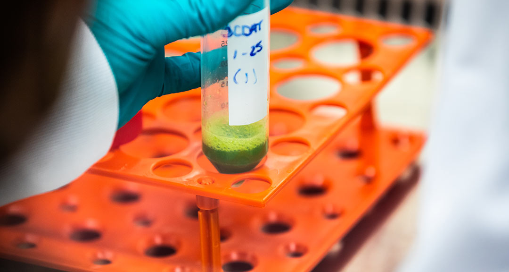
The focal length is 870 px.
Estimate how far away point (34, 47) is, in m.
0.260
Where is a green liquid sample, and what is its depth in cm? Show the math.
Location: (234, 144)
Edge pixels: (202, 139), (267, 149)
Span in pixels = sqrt((267 - 202)^2 + (149 - 139)^2) = 66 px
Real span: about 2.6 cm
Distance from the camera = focal length * real span / span in pixels = 870 * 2.6 / 66 = 34.3 cm
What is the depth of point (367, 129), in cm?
49.9
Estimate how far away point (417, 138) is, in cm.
50.6
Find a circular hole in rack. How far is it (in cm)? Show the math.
Location: (155, 144)
Edge pixels: (120, 148), (188, 140)
Span in pixels = sqrt((188 - 120)^2 + (148 - 140)^2) = 68 px
Real span: about 3.6 cm
Distance from the camera = focal length * real span / span in pixels = 870 * 3.6 / 68 = 46.1 cm
